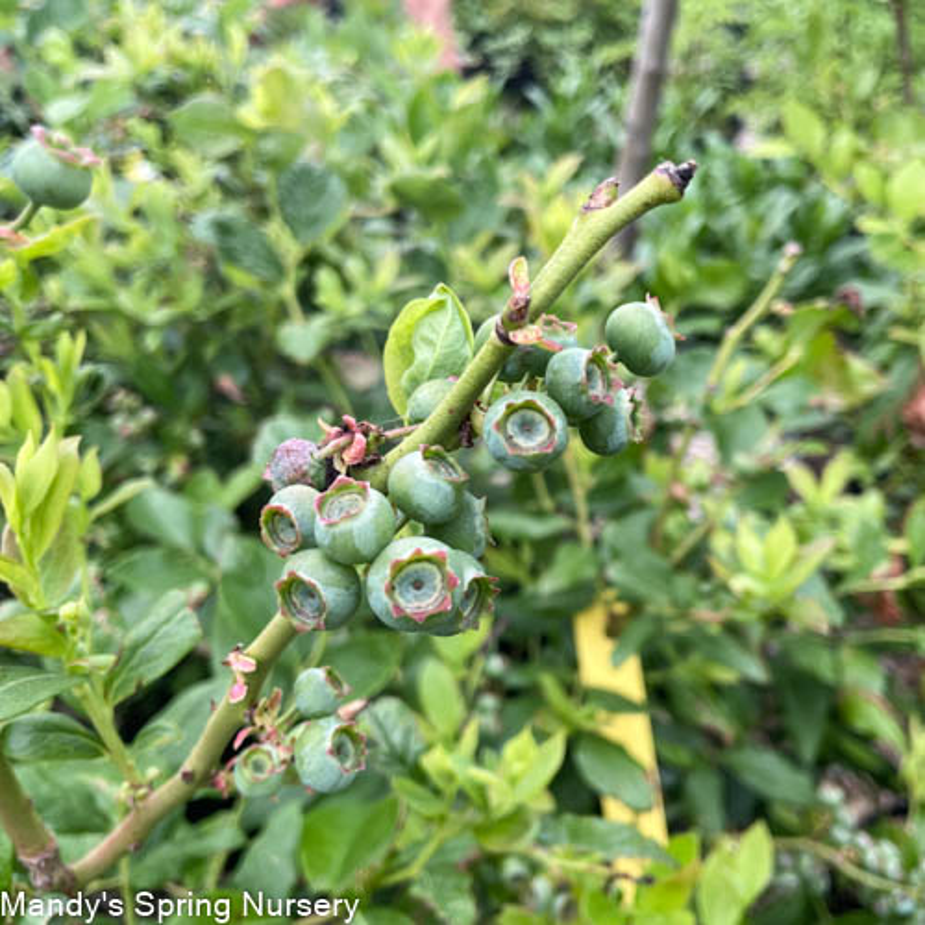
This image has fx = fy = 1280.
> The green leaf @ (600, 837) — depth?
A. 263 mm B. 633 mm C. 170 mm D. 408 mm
A
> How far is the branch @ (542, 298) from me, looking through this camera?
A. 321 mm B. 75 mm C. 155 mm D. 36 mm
C
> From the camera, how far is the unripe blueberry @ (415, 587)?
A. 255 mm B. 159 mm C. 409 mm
B
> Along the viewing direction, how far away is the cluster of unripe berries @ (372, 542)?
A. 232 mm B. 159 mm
B
